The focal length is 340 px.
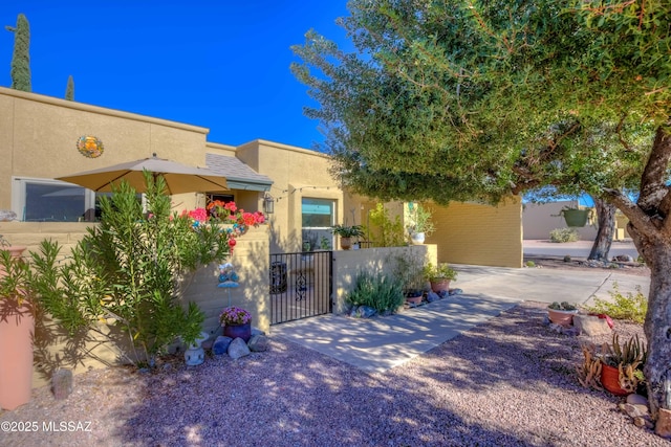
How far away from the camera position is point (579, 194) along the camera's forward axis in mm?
4789

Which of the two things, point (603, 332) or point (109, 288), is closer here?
point (109, 288)

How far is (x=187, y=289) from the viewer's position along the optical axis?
188 inches

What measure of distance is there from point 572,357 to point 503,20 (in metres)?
4.43

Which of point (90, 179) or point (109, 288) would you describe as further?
point (90, 179)

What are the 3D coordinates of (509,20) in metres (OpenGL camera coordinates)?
(1.49, 1.75, -2.88)

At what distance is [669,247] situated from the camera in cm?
372

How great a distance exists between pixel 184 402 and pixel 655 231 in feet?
17.8

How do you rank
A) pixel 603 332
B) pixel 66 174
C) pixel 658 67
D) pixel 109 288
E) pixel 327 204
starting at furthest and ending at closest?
pixel 327 204
pixel 66 174
pixel 603 332
pixel 109 288
pixel 658 67

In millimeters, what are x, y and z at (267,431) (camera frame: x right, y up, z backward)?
(-601, -1853, -2979)

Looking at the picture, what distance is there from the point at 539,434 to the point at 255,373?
3.02 m

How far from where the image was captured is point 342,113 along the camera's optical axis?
4.44m

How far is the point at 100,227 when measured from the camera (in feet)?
12.6

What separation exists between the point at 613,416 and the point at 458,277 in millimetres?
8929

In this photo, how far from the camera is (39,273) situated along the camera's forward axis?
3.54 meters

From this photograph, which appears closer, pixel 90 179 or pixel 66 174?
pixel 90 179

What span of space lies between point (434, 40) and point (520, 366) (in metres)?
4.09

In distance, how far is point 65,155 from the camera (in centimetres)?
712

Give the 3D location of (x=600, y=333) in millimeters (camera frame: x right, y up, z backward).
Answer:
(4395, -1827, -5566)

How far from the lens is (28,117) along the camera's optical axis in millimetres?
6715

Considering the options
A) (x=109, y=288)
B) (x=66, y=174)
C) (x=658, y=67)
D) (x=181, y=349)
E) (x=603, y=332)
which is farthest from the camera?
(x=66, y=174)

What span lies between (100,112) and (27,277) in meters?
5.64

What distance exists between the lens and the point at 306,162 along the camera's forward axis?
38.3ft
